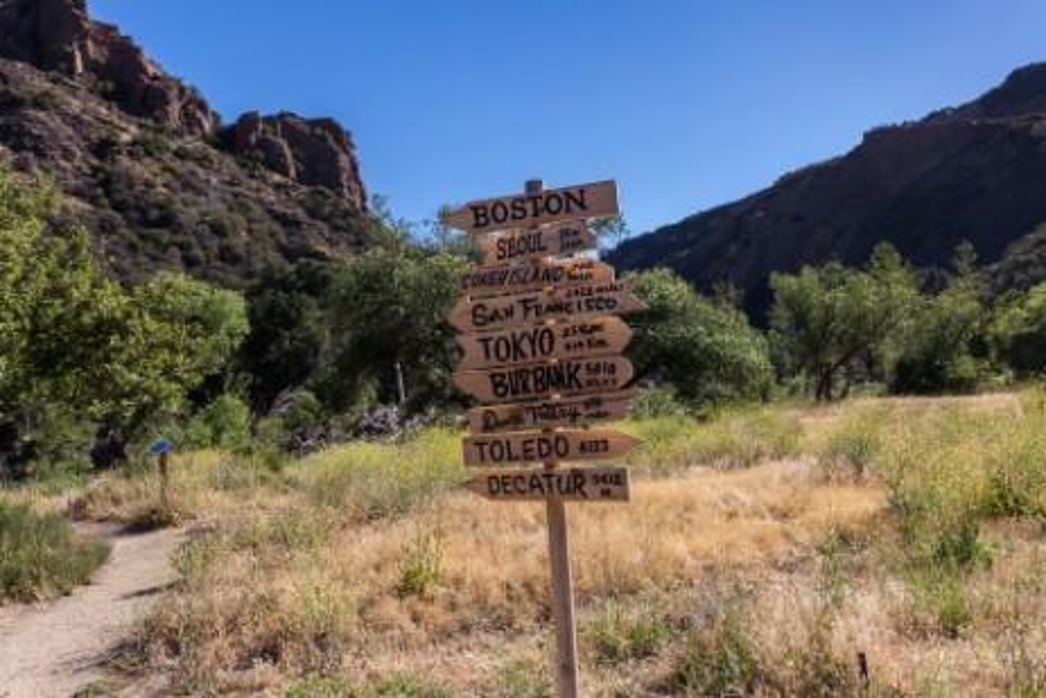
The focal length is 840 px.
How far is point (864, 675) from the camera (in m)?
4.00
